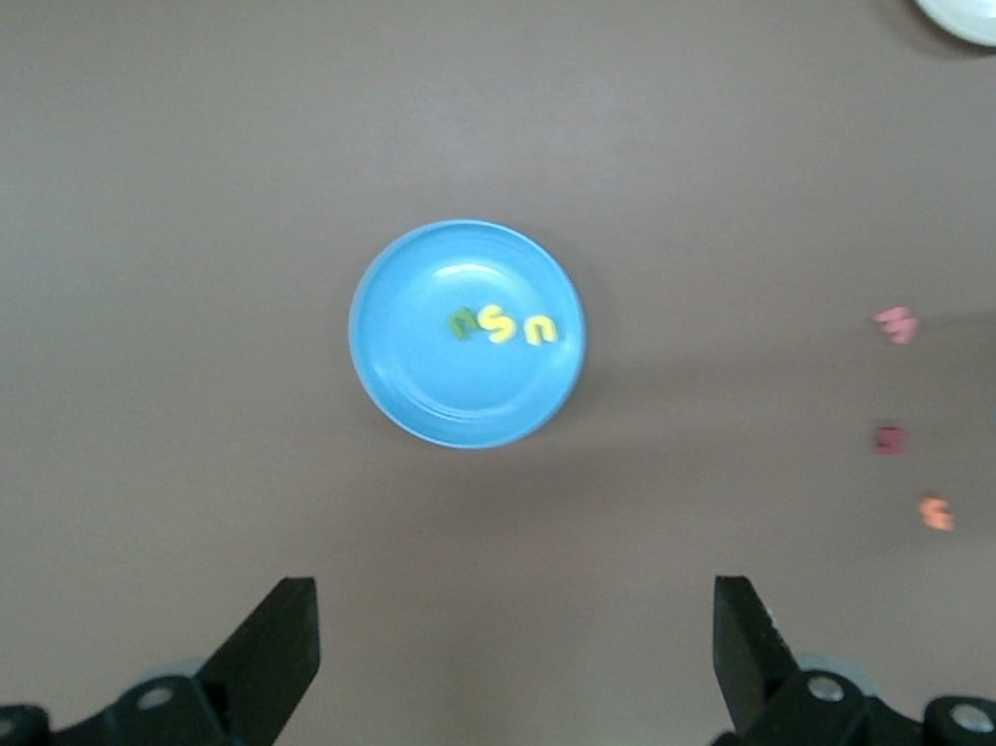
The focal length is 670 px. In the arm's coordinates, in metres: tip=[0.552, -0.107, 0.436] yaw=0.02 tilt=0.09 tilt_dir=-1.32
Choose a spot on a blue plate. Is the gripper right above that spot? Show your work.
Blue plate: at (469, 325)
Spot straight below the gripper: (538, 322)
Offset right in the image ≈ -0.061 m
Offset up in the image ≈ -0.001 m
Image right, in the arm's axes = (cos(yaw), sin(yaw)) = (cos(0.02), sin(0.02)) = (1.000, 0.020)
Image up, in the arm's axes = (-sin(yaw), cos(yaw)) = (-0.020, 1.000)
Move = offset right × image right + offset up × image up = -0.061 × (1.000, 0.020) + (-0.001) × (-0.020, 1.000) = (-0.061, -0.002) m
New position = tip + move = (0.552, -0.107) + (-0.061, -0.002) = (0.491, -0.109) m
Length of the move = √((-0.061)² + (-0.002)²) = 0.061 m
Lined up (within 0.02 m)? 0.061 ≥ 0.02, so no
